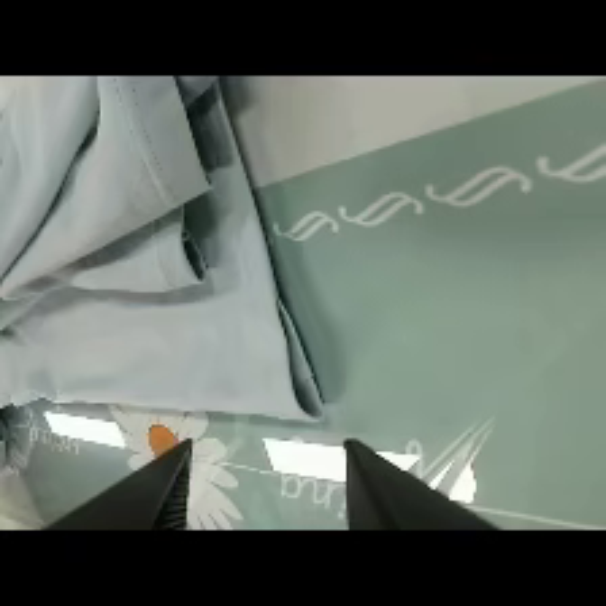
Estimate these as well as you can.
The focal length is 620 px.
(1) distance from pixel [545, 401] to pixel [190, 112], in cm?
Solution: 17.5 centimetres
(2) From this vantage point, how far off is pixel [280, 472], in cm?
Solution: 32.1 centimetres
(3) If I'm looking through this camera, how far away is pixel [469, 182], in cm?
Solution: 19.1 centimetres
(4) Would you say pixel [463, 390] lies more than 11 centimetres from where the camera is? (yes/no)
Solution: Yes
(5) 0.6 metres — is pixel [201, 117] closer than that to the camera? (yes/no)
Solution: Yes
